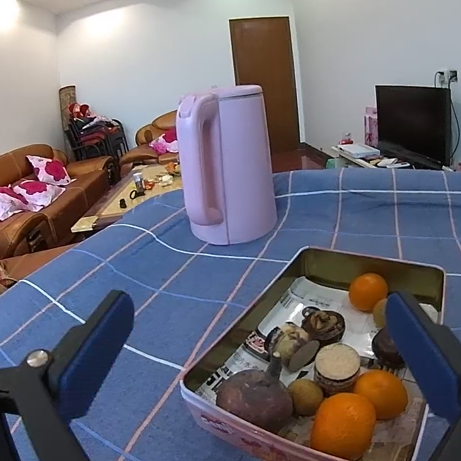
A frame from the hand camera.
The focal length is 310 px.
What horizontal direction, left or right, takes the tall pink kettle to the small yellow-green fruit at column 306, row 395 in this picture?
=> Right.
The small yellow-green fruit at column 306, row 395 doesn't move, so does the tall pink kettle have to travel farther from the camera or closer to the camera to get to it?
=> Closer.
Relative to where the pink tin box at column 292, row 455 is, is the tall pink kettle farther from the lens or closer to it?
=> Farther.
